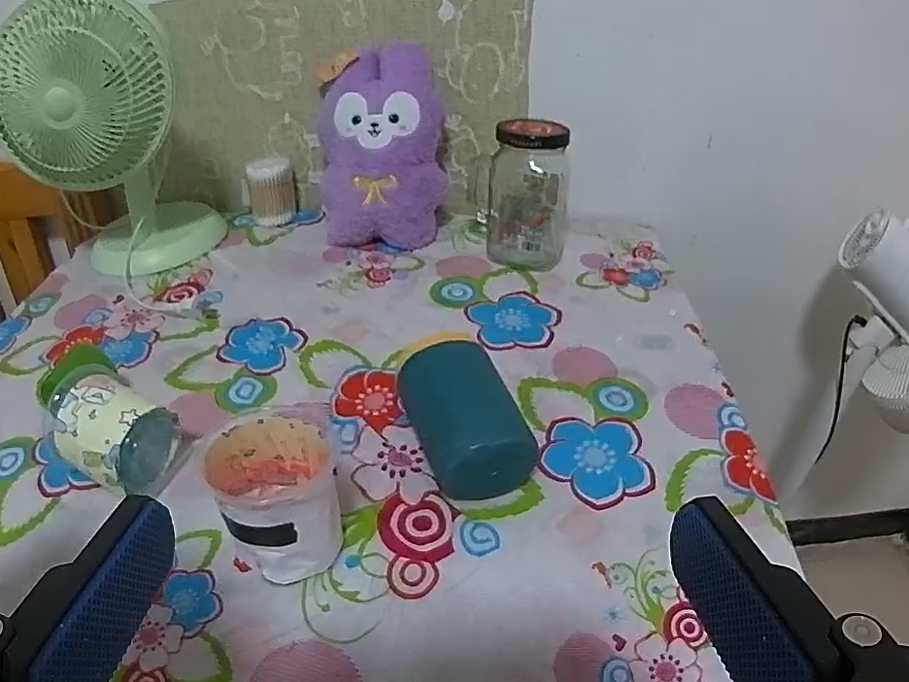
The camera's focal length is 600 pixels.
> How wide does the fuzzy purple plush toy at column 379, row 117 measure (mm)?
About 124 mm.
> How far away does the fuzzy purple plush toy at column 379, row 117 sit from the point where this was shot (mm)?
About 593 mm.
